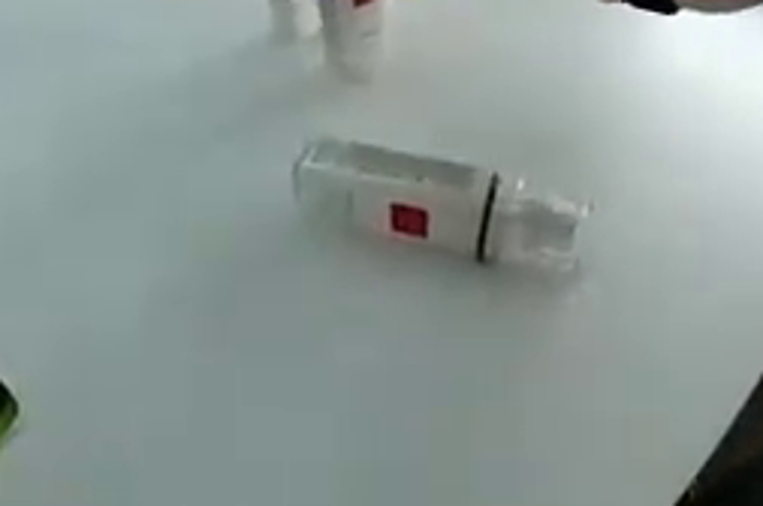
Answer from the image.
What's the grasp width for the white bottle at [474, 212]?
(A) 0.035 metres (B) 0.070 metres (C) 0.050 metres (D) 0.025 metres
(A) 0.035 metres
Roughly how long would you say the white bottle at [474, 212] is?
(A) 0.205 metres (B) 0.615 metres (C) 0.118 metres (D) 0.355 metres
(C) 0.118 metres
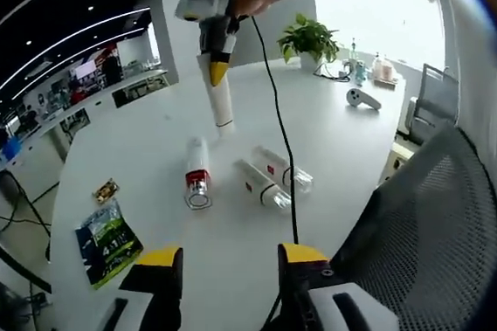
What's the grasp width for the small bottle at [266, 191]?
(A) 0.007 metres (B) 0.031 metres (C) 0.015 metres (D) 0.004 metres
(B) 0.031 metres
